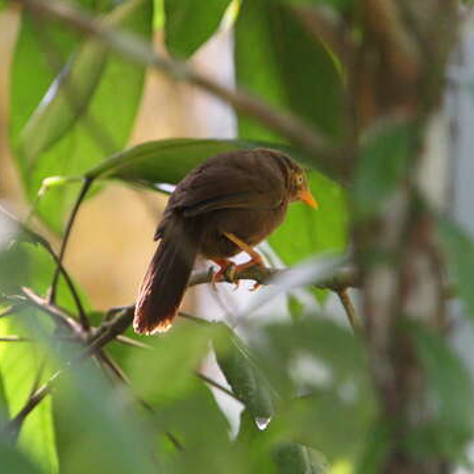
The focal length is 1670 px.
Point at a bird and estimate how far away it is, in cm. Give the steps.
Position in the image: (216, 224)
Edges: (133, 327), (285, 153)
Apparent span = √((285 − 133)² + (327 − 153)²) = 231 px
Real span ≈ 19.9 cm
Depth = focal length × real span ÷ apparent span = 1670 × 19.9 ÷ 231 = 143.9 cm
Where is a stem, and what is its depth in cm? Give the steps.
Position in the image: (65, 248)
Edges: (83, 328), (84, 179)
Apparent span = √((84 − 83)² + (328 − 179)²) = 149 px
Real span ≈ 11.3 cm
Depth = focal length × real span ÷ apparent span = 1670 × 11.3 ÷ 149 = 126.7 cm
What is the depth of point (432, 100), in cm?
81.2
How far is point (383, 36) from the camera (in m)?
0.82
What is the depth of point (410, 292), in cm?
81.3
